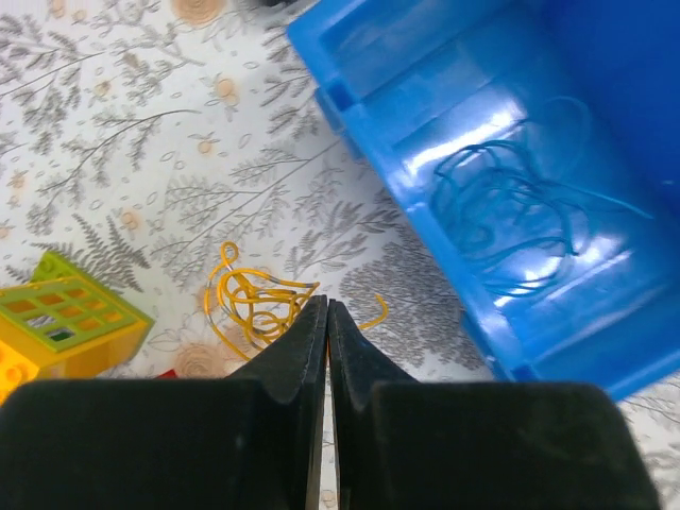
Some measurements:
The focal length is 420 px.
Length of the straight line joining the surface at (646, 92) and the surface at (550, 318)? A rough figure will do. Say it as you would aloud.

Five inches.

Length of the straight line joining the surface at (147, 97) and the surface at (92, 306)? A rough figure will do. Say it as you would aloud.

Six inches.

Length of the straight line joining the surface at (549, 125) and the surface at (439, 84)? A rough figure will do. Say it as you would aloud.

Three inches.

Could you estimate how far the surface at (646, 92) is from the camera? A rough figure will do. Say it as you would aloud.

Nine inches.

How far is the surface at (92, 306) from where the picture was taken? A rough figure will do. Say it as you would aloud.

Eleven inches.

